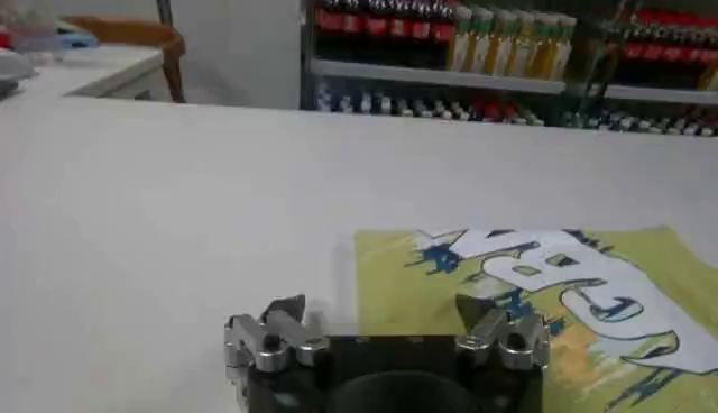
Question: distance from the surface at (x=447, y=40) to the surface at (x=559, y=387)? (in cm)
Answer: 121.8

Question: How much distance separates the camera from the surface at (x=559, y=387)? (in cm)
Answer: 20.2

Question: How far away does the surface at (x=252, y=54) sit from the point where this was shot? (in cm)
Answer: 169.3

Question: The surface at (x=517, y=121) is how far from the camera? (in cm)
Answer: 136.4

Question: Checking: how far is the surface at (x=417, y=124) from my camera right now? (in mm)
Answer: 557

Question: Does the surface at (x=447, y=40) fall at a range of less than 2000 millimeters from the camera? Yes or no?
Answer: yes

